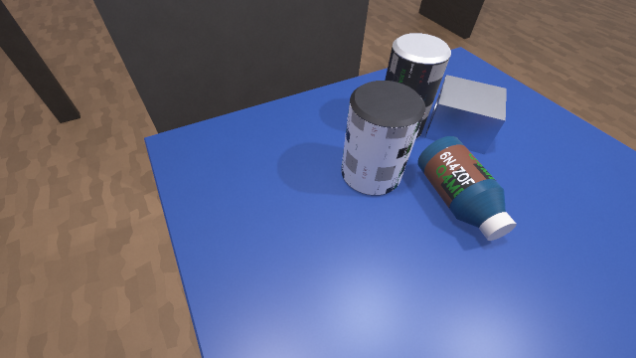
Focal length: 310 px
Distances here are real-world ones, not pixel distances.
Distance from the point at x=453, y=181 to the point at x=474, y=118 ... 11cm
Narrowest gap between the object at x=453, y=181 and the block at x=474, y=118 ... 4cm
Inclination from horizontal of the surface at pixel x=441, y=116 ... 90°
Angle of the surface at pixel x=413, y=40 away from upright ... 90°
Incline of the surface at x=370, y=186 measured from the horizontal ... 90°
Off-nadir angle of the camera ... 40°
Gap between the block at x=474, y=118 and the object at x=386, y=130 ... 7cm
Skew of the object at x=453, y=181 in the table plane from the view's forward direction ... 20°
